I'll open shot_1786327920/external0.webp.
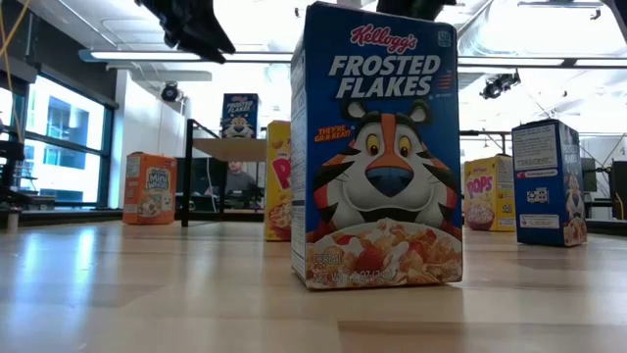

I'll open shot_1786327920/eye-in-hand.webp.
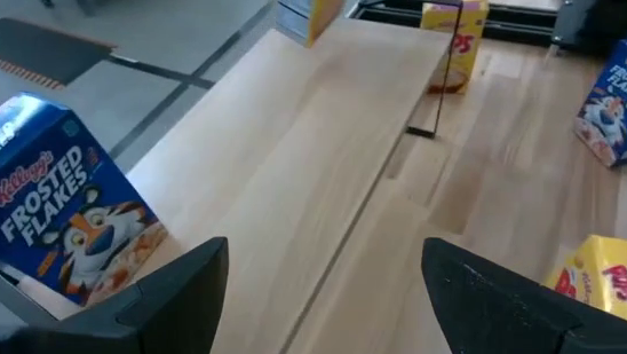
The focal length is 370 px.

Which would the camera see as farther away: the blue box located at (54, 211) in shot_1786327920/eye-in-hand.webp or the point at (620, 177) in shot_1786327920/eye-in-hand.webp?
The point at (620, 177) in shot_1786327920/eye-in-hand.webp.
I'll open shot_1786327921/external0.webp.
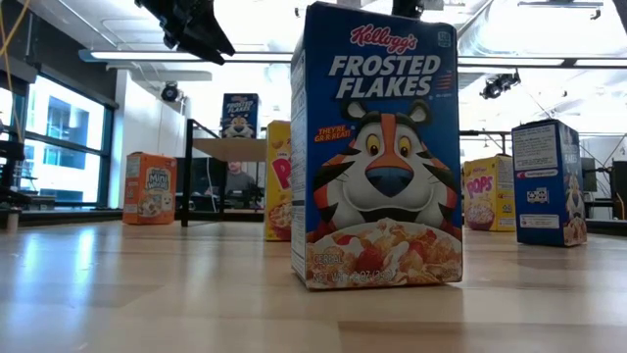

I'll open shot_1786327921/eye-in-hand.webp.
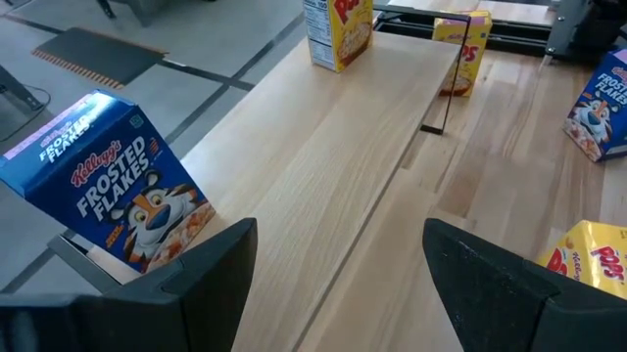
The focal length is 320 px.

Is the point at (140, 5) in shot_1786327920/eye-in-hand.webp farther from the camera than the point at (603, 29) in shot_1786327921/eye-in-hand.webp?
Yes.
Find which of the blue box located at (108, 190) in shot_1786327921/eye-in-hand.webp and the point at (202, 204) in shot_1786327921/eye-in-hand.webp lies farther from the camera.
The point at (202, 204) in shot_1786327921/eye-in-hand.webp.
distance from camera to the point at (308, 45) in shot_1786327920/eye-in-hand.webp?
14.0 in.
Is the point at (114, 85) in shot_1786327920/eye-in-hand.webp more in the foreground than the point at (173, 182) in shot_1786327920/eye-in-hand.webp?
No.
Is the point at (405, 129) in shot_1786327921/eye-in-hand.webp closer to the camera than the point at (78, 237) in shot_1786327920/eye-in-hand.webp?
No.
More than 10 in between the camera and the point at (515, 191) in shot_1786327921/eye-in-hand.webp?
Yes.
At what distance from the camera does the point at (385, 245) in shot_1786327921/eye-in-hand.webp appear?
15.4 in.
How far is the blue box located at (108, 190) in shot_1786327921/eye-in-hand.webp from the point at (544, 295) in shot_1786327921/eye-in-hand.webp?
8.2 in.
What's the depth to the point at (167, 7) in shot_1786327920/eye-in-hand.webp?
110.1 in.
